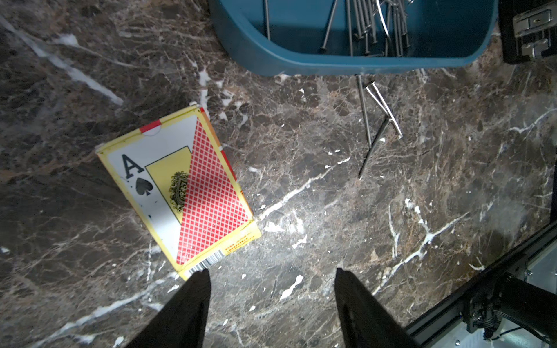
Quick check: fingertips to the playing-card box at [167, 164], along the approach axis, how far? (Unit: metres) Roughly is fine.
That'd be 0.05 metres.

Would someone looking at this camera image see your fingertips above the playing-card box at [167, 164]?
No.

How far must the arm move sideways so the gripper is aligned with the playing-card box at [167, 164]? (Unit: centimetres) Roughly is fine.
It's 7 centimetres left.

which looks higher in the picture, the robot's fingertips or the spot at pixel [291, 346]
The robot's fingertips are higher in the picture.

